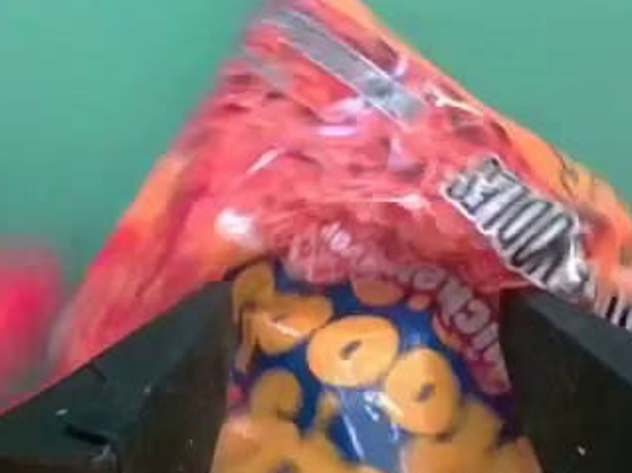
Pixel (36, 254) lies at roughly 162 millimeters from the camera.
The estimated depth of the orange noodle packet at (383, 230) from the camera is 103 millimeters.
In this image, the depth of pixel (413, 380) is roughly 103 millimeters.
Pixel (10, 280) lies at roughly 139 millimeters from the camera.
Pixel (482, 97) and the orange noodle packet at (383, 230) sit about 52 millimeters from each other.
Of pixel (432, 80) and pixel (66, 400), the one farther from the camera is pixel (432, 80).
Pixel (482, 97) lies at roughly 138 millimeters from the camera.
